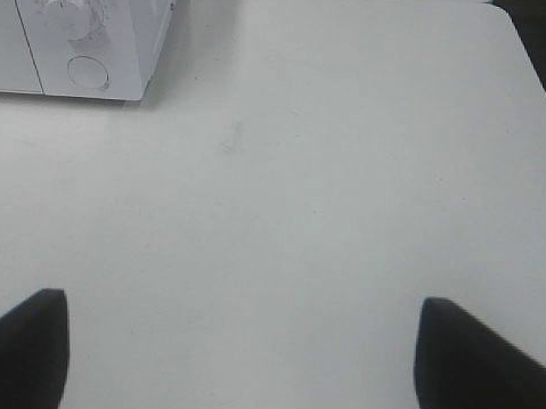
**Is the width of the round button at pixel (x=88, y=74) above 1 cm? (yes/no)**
Yes

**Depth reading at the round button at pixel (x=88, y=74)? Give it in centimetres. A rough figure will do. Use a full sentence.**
Along the camera's viewing axis, the round button at pixel (x=88, y=74) is 51 cm out.

